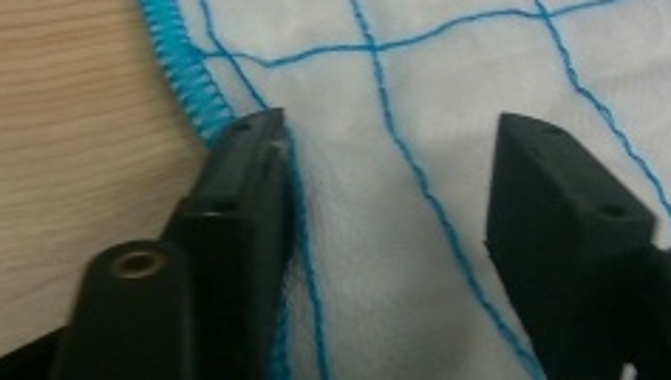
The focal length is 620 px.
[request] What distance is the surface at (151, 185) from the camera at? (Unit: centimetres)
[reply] 10.9
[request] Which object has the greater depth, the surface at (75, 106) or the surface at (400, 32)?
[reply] surface at (400, 32)
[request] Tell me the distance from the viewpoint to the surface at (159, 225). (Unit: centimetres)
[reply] 10.6
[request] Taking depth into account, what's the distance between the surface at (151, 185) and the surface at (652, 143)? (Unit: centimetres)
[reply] 10.7
